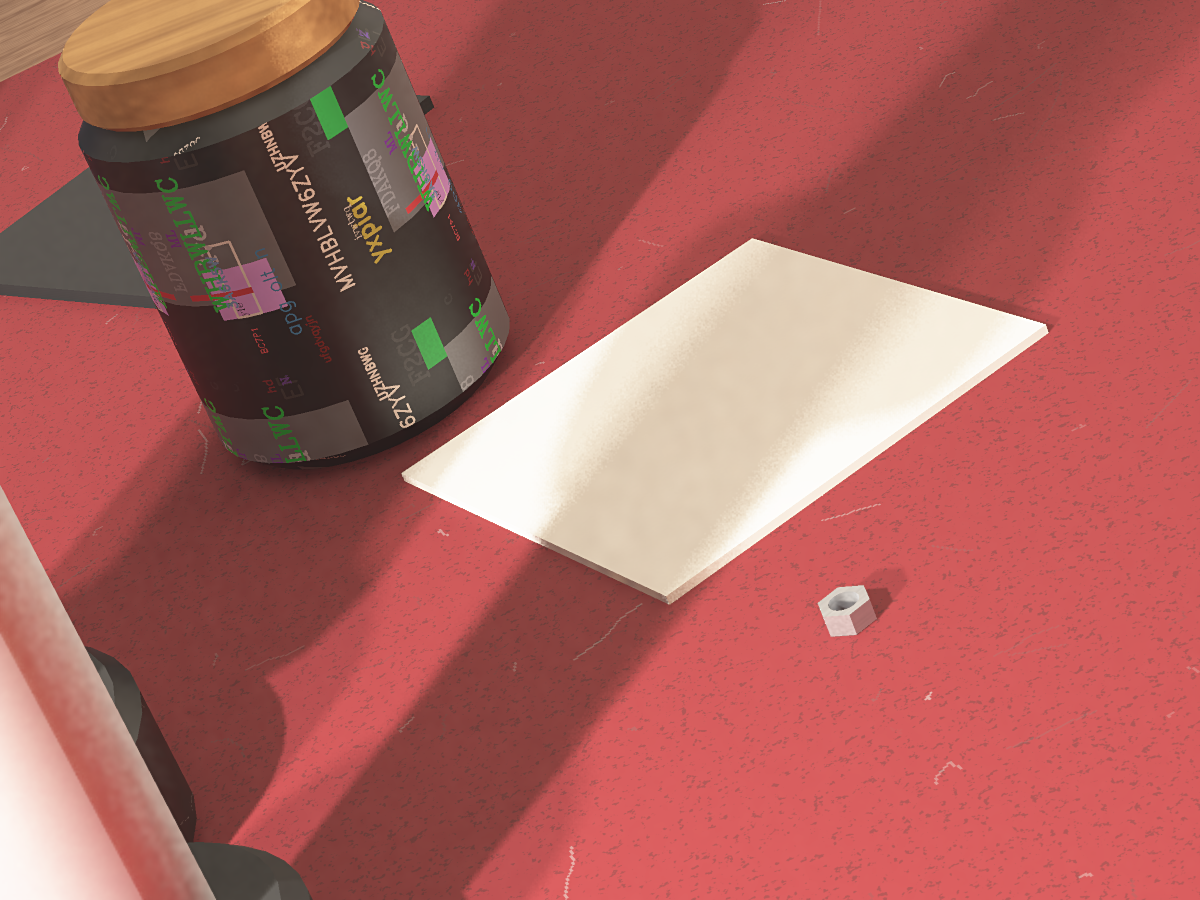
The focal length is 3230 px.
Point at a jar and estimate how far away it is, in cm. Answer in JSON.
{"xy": [287, 219], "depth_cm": 72.8}
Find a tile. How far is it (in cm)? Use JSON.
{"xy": [719, 414], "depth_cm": 71.6}
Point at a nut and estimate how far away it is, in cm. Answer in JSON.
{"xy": [847, 611], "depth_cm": 62.4}
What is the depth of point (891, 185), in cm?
78.9
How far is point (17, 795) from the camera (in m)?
0.515
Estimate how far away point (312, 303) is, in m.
0.738
